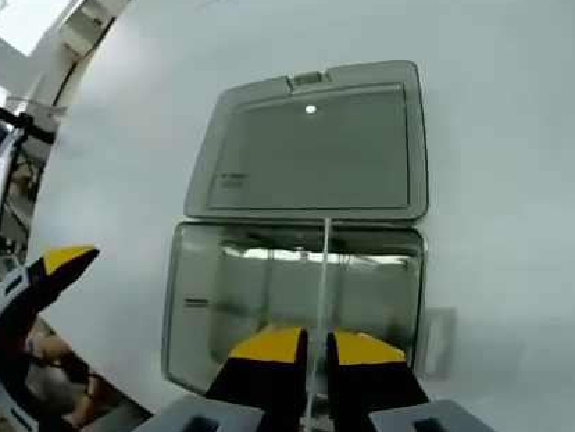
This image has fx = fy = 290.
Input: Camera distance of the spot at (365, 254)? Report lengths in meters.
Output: 0.180 meters
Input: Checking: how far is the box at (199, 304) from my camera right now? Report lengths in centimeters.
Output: 20.9 centimeters
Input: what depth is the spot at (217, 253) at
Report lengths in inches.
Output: 9.0 inches
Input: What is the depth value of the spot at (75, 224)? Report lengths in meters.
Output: 0.370 meters
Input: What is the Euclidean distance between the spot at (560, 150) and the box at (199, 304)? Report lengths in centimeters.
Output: 28.6 centimeters
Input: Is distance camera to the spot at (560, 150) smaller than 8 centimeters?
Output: no
